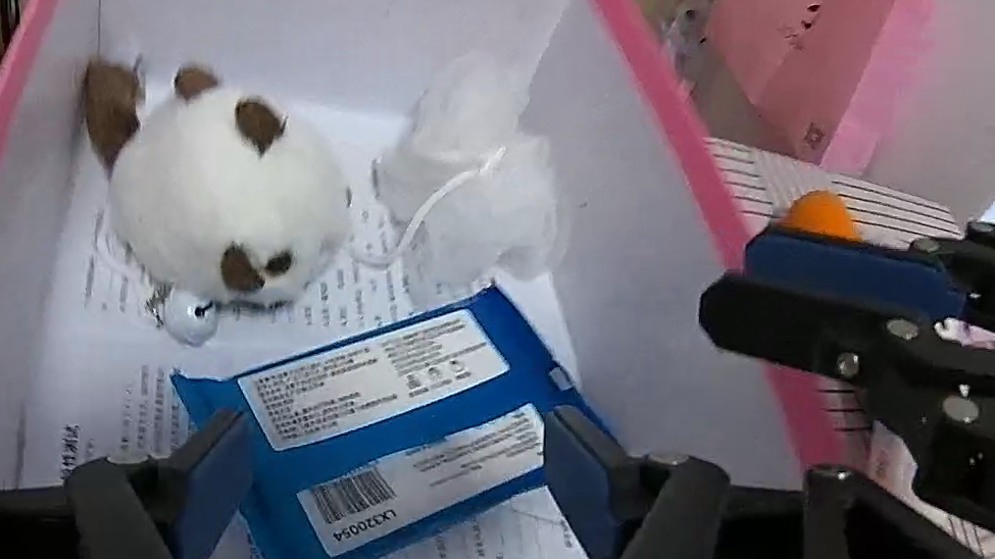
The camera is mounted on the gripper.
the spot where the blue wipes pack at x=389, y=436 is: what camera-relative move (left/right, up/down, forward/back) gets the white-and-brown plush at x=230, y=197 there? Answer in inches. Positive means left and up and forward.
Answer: -2, -3, 0
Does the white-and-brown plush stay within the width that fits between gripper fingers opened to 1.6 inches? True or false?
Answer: false
